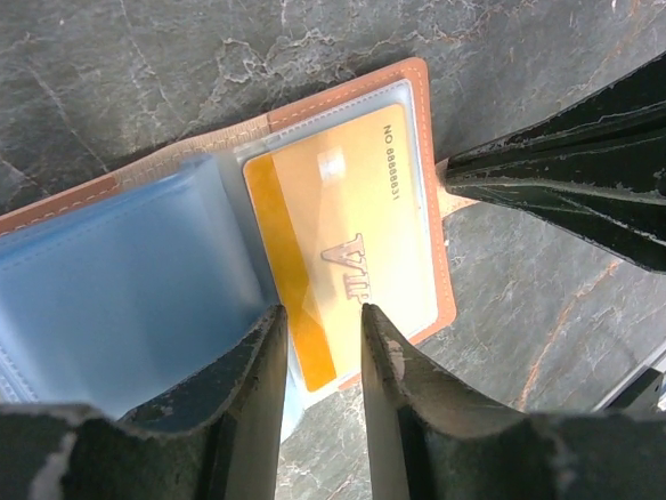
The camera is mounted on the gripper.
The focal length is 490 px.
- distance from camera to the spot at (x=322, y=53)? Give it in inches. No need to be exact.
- Looks like 6 in.
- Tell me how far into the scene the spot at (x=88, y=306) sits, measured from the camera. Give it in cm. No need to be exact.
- 11 cm or so.
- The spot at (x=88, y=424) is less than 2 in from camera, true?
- Yes
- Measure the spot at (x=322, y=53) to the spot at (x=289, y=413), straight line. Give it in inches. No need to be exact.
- Looks like 5 in.
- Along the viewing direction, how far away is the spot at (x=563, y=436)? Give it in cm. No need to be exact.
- Roughly 3 cm.
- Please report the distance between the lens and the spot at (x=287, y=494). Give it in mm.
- Close to 189 mm.
